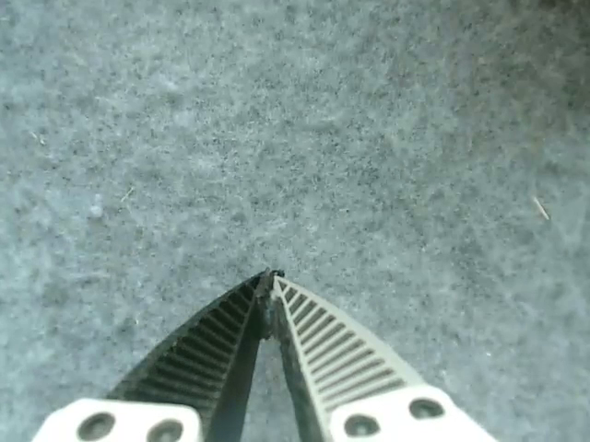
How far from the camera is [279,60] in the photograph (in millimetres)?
136

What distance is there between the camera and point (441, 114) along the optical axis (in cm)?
13.4

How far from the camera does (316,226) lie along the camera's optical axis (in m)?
0.13

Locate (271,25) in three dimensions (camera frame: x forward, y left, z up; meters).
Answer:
(0.137, 0.008, 0.065)

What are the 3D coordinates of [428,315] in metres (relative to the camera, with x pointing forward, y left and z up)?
(0.130, -0.042, -0.029)

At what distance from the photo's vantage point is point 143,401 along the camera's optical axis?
78 mm

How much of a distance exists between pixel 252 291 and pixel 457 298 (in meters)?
0.06

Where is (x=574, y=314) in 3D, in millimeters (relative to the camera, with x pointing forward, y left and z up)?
(129, -87, -29)

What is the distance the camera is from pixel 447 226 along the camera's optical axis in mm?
132

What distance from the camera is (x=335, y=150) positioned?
0.13 meters

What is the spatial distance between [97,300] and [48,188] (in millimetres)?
39

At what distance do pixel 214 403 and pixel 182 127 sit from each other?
0.09m

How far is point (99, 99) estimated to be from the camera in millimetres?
136

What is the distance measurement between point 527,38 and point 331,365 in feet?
0.40

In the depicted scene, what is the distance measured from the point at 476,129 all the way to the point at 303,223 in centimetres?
6.3

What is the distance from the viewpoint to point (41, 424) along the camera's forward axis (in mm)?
131

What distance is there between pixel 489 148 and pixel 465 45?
3.5 centimetres

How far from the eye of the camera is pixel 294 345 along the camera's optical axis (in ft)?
0.32
